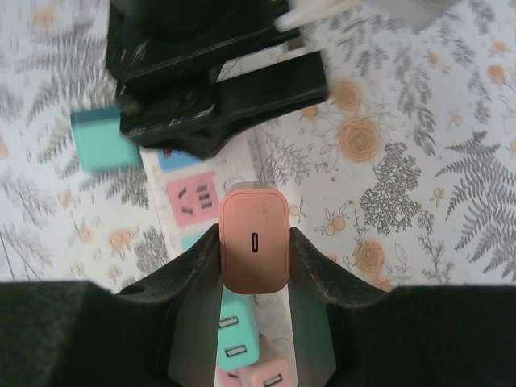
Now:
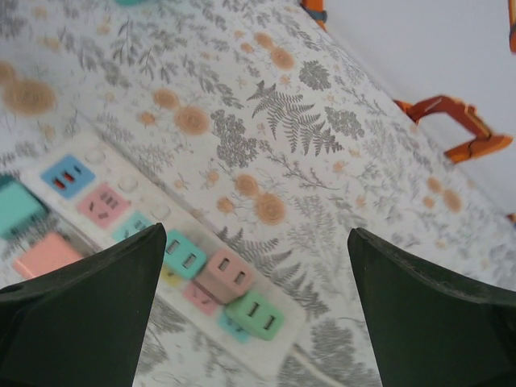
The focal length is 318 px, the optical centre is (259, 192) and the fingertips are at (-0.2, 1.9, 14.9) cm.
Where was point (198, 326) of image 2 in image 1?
out of view
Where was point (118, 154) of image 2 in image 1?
[249, 139]
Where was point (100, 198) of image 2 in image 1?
[196, 189]
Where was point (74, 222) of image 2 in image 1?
[156, 203]
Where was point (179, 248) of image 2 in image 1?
[234, 328]
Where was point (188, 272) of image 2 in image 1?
[226, 363]
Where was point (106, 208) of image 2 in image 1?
[196, 204]
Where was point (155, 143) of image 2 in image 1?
[298, 145]
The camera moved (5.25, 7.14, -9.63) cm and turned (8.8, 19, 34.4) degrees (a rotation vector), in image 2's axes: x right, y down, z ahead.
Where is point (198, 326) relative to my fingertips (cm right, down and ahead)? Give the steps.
In image 1: out of view, so can't triangulate
Depth by eye ≈ 28.9 cm
Right of the camera = (x - centre x) * depth / focal length = (198 - 259) * 28.9 / 318 = -5.5 cm
Down from the camera = (y - centre y) * depth / focal length = (326 - 192) * 28.9 / 318 = 12.2 cm
From the fingertips = (right, down, depth) - fingertips = (-5.5, 12.2, 28.9) - (-0.2, 1.9, 14.9) = (-5.3, 10.3, 14.0) cm
Between the fingers? no
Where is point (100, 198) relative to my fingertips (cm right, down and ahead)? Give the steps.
In image 1: (196, 189)
Lens distortion: small
Without the rotation = (196, 189) rotated by (-8.8, -19, -34.4) degrees = (105, 314)
Parallax in y = 314 - 198 = 116 px
Pixels from centre = 314 - 192 = 122 px
Depth = (focal length * move down - pixels from centre * move ahead) / parallax = (318 * 7.14 - 122 * (-9.63)) / 116 = (2270.52 - (-1174.86)) / 116 = 3445.38 / 116 = 29.7 cm
Right of the camera ≈ -15.0 cm
Down from the camera ≈ 0.6 cm
From the fingertips = (right, down, depth) - fingertips = (-15.0, 0.6, 29.7) - (-0.2, 1.9, 14.9) = (-14.8, -1.3, 14.8) cm
Between the fingers? no
